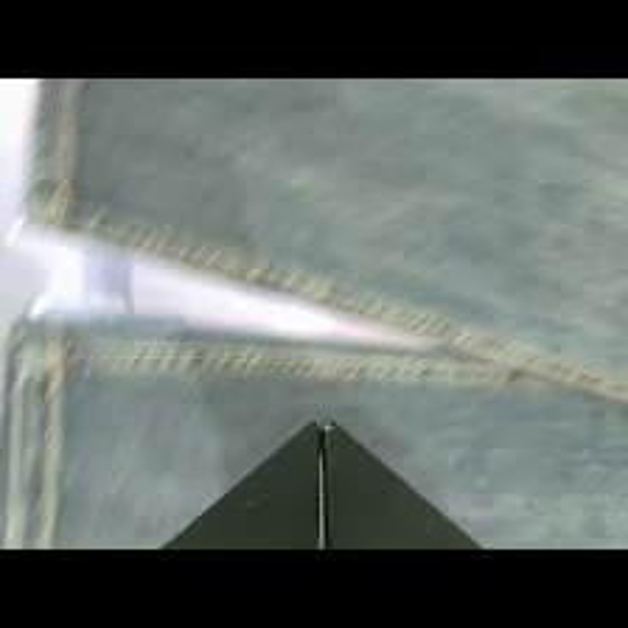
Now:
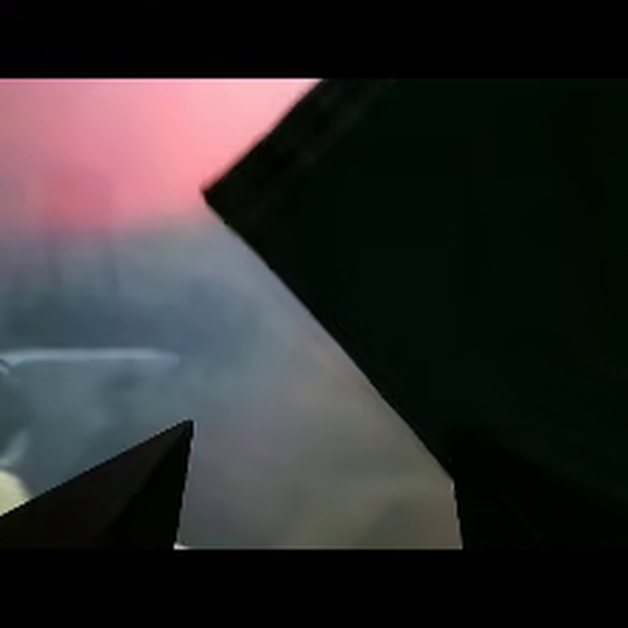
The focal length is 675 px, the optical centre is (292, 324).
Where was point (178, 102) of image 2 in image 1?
out of view
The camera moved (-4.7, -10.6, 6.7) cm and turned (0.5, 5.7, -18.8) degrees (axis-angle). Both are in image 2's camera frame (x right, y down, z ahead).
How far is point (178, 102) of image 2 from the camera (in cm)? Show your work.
Same point in image 1: out of view, so can't triangulate
Depth by eye ≈ 23.8 cm
